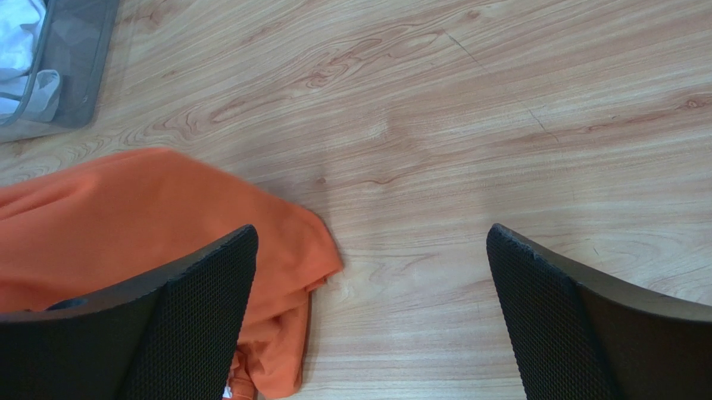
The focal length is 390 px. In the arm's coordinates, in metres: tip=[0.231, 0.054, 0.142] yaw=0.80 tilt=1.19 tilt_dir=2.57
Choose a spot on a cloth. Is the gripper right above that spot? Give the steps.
Cloth: at (109, 217)
Where the gripper would land: (461, 253)
Offset right in the image ≈ -0.163 m
Offset up in the image ≈ 0.016 m
Image right, in the arm's axes = (cos(yaw), sin(yaw)) = (cos(0.80), sin(0.80)) = (0.697, 0.717)
Image up, in the arm's axes = (-sin(yaw), cos(yaw)) = (-0.717, 0.697)
Move = offset right × image right + offset up × image up = -0.163 × (0.697, 0.717) + 0.016 × (-0.717, 0.697) = (-0.125, -0.106) m
Target = tip + move = (0.231, 0.054) + (-0.125, -0.106) = (0.106, -0.052) m
Length of the move = √((-0.125)² + (-0.106)²) = 0.164 m
Lined up (within 0.02 m)? 0.164 ≥ 0.02, so no
